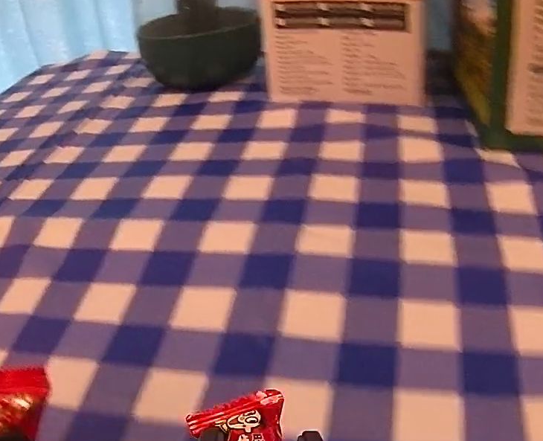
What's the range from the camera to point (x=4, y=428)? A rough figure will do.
roughly 7 in
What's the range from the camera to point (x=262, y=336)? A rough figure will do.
roughly 10 in
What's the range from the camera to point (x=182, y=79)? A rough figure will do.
roughly 20 in
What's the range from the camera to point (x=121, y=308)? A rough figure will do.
roughly 11 in
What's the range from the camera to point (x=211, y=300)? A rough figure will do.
roughly 11 in
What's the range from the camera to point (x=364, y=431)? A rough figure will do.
roughly 8 in
